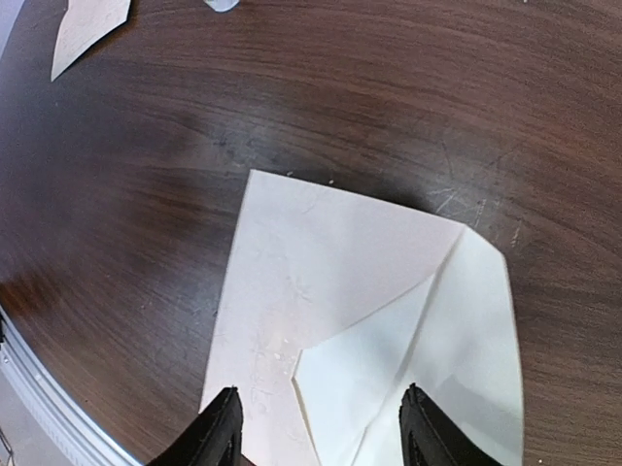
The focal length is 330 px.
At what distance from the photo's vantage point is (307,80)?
0.527 feet

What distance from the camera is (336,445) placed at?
0.153m

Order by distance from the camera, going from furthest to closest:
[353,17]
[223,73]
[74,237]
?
[74,237], [223,73], [353,17]

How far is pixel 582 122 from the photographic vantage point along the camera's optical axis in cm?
11.7

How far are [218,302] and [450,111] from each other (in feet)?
0.519

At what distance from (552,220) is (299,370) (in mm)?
145

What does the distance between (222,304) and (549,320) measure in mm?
172

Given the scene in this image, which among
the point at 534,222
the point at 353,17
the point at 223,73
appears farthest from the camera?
the point at 223,73

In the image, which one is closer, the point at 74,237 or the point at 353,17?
the point at 353,17

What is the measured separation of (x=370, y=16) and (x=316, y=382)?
19.5 centimetres

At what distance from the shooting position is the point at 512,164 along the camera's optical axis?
0.427 ft

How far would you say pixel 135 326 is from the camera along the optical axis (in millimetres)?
204

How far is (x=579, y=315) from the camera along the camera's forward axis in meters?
0.119

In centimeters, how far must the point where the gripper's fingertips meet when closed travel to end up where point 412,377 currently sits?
6.6

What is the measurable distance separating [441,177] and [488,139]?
2.9 centimetres

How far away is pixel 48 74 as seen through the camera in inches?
10.14

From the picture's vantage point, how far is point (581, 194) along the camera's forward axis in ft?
0.390

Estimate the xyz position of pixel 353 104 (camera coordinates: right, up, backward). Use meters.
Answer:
(0.018, 0.062, -0.153)

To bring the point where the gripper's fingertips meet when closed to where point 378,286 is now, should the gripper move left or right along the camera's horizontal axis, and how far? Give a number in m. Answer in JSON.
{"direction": "right", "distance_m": 0.027}

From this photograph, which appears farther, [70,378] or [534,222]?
[70,378]

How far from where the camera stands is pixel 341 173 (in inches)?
6.14

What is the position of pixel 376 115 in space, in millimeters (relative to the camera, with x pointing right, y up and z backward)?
(29, 56, -150)

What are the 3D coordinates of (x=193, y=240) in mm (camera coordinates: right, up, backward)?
(-71, -5, -184)

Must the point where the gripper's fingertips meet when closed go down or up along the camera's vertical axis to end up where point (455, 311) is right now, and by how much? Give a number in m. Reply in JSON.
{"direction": "up", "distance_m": 0.019}

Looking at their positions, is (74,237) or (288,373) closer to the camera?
(288,373)

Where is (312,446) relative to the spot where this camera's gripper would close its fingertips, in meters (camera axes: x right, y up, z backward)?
(-0.004, -0.067, -0.066)

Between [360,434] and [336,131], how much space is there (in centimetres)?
15.5
